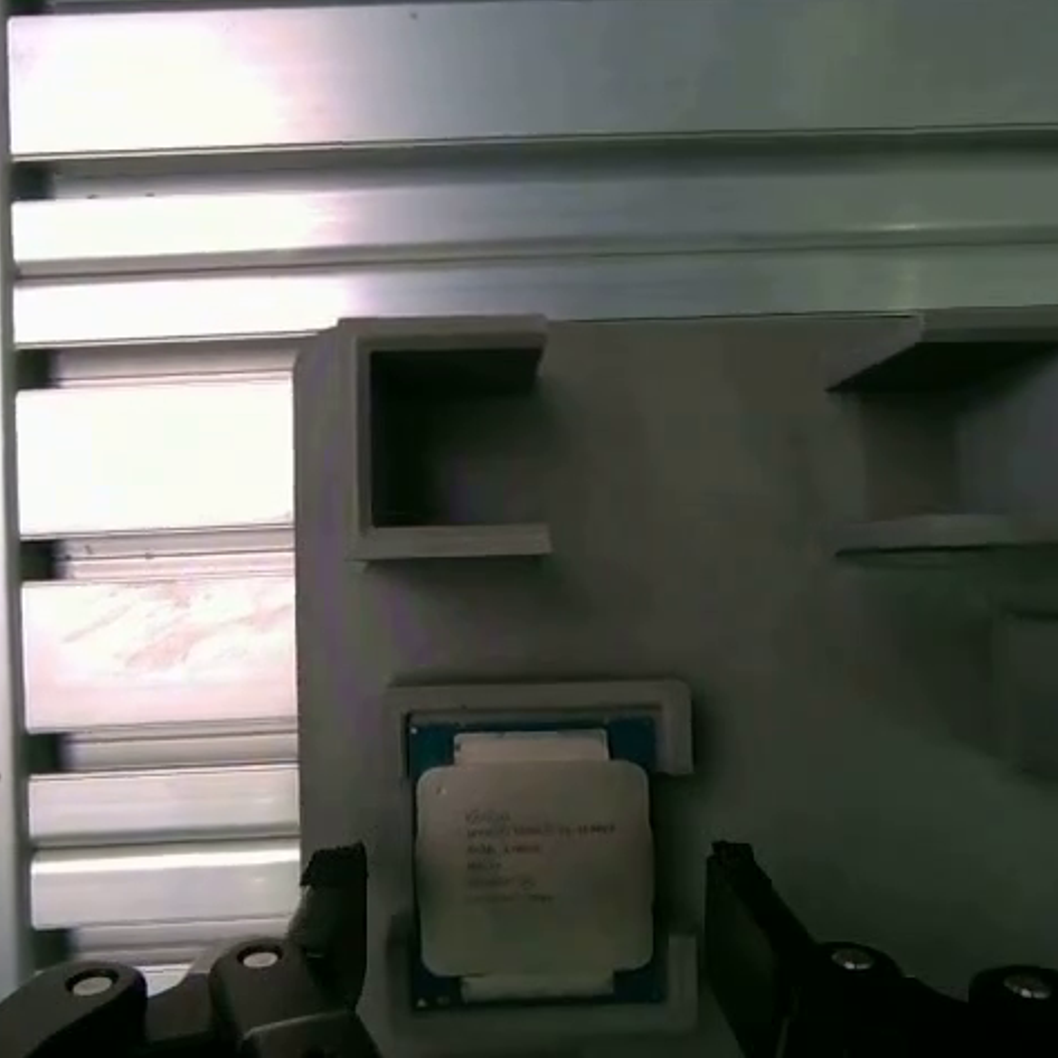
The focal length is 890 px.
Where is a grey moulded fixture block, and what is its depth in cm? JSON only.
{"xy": [444, 388], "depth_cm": 16.9}
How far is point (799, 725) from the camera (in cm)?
17.8
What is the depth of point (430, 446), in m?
0.179
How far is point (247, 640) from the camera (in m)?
0.183
